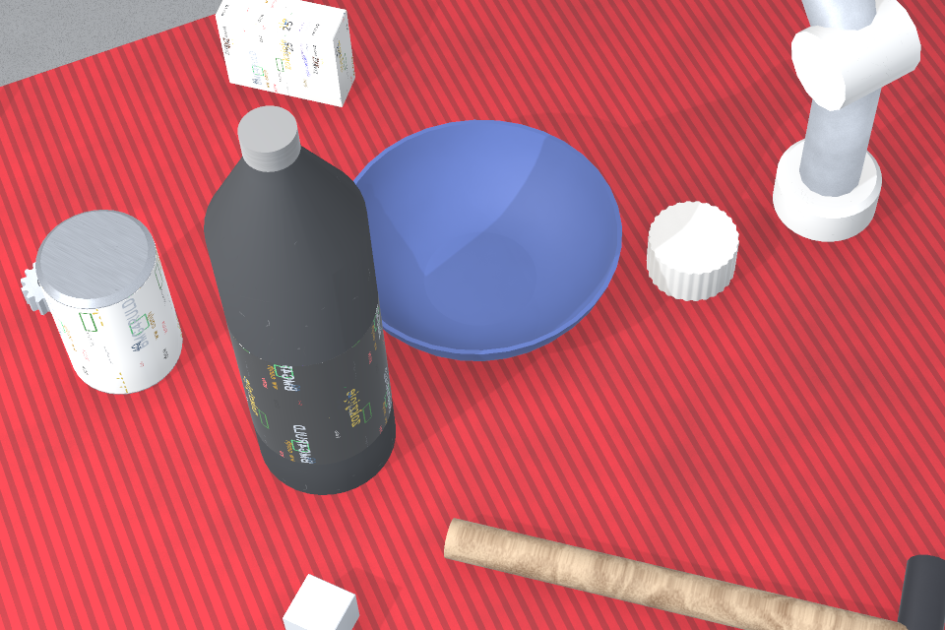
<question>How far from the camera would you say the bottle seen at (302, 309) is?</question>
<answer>approx. 0.99 meters</answer>
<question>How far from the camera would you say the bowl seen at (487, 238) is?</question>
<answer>approx. 1.27 meters</answer>
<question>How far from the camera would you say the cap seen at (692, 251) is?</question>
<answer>approx. 1.22 meters</answer>
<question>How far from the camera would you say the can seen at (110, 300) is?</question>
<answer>approx. 1.13 meters</answer>
